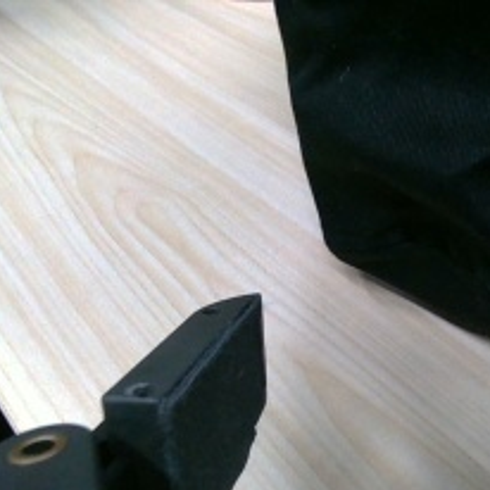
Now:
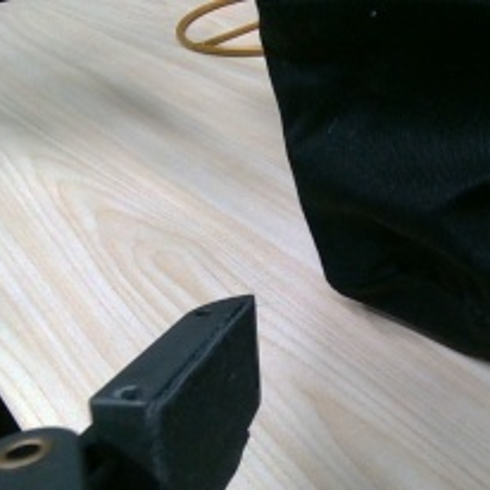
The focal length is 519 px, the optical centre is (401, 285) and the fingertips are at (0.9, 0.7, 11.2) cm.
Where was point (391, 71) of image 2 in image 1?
[416, 15]
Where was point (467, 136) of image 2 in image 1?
out of view
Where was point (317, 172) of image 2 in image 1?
[325, 124]
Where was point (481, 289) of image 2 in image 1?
out of view
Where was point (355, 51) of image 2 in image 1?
out of view
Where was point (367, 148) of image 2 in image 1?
[383, 101]
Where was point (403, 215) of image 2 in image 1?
[418, 178]
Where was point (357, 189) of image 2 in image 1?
[369, 146]
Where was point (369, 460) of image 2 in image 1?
[364, 437]
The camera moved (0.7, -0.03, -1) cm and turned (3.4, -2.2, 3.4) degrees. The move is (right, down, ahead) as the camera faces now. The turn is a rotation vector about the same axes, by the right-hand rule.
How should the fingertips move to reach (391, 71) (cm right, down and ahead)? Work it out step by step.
Same point in image 1: (416, 15)
Lens distortion: small
Without the rotation = (416, 15) rotated by (-3.4, 2.2, -3.4) degrees = (421, 52)
Shift in x = 421 - 391 = 30 px
Pixels from centre = 421 - 401 = 20 px
Depth = (focal length · move right - pixels from centre · move ahead) / shift = (519 · 0.7 - 20 · (-1)) / 30 = (363.3 - (-20)) / 30 = 383.3 / 30 = 12.8 cm
Right of the camera = (x - centre x) · depth / focal length = (391 - 401) · 12.8 / 519 = -0.2 cm
Down from the camera = (y - centre y) · depth / focal length = (71 - 285) · 12.8 / 519 = -5.3 cm
Offset = (right, down, depth) - fingertips = (-0.2, -5.3, 12.8) - (0.9, 0.7, 11.2) = (-1.1, -6.0, 1.6) cm
If I closed now, would that point be between the fingertips? no
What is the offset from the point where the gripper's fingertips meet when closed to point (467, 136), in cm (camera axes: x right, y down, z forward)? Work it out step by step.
Same point in image 1: out of view, so can't triangulate
Depth by eye ≈ 12.4 cm
Right of the camera = (x - centre x) · depth / focal length = (467 - 401) · 12.4 / 519 = 1.6 cm
Down from the camera = (y - centre y) · depth / focal length = (136 - 285) · 12.4 / 519 = -3.6 cm
Offset = (right, down, depth) - fingertips = (1.6, -3.6, 12.4) - (0.9, 0.7, 11.2) = (0.7, -4.3, 1.2) cm
If I closed now, would that point be between the fingertips? no
